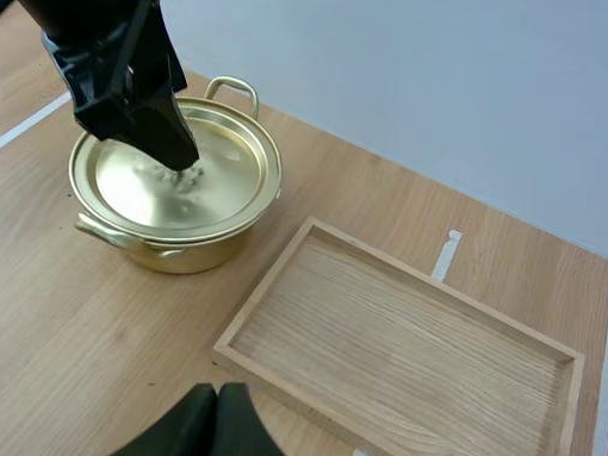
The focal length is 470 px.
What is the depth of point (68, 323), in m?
0.368
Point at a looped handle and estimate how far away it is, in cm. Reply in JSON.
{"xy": [225, 80], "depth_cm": 42.2}
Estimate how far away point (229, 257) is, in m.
0.410
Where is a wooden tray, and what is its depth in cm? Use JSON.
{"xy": [451, 392], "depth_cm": 36.3}
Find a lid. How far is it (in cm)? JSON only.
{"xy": [215, 199], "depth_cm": 36.1}
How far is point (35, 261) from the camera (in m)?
0.396
